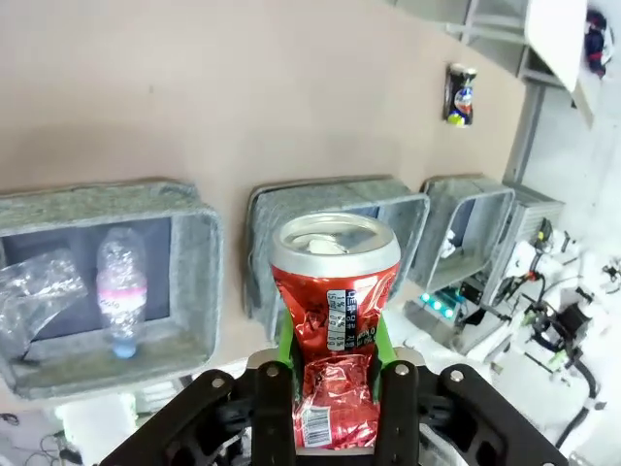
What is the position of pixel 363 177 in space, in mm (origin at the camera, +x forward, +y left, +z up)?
(552, -79, 97)

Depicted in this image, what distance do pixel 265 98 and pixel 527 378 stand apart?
376.0cm

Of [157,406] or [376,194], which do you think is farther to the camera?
[157,406]

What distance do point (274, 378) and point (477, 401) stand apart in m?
0.063

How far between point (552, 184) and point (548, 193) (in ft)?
0.306

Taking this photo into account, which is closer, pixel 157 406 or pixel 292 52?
pixel 292 52

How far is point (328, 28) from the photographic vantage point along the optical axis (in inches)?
15.62

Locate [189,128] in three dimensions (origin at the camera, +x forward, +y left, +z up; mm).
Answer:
(362, 137, 121)

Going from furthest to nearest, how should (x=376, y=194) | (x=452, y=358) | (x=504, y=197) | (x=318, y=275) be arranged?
(x=452, y=358), (x=504, y=197), (x=376, y=194), (x=318, y=275)

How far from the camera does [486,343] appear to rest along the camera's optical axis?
6.649 feet

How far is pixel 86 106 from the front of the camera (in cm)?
28.3

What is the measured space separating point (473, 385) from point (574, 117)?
3550 millimetres

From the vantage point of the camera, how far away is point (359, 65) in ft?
1.477

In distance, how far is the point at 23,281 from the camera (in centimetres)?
26.2

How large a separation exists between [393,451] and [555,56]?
1.209 metres

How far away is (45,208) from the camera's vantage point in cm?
26.0

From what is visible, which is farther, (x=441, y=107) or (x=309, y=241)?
(x=441, y=107)

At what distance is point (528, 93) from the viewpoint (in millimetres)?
2633

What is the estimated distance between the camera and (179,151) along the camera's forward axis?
0.368m

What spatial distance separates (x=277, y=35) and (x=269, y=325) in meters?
0.368

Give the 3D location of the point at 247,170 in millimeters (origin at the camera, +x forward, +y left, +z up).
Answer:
(430, 82, 85)

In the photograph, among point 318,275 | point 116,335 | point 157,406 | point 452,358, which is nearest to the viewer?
point 318,275

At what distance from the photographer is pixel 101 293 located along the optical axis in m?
0.336
